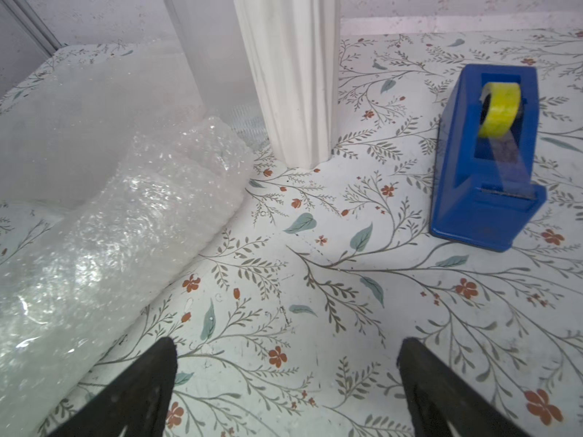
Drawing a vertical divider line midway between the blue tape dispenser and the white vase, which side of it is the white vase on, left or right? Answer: Left.
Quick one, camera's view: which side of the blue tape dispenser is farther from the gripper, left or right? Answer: Right.
